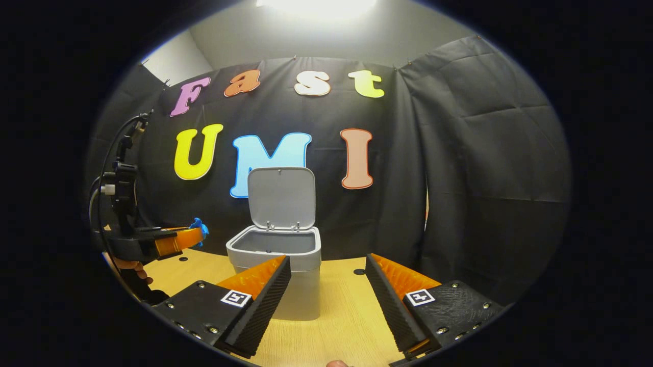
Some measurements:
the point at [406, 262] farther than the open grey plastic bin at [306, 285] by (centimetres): 46.5
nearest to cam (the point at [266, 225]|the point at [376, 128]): point at [266, 225]
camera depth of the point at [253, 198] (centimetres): 44.7
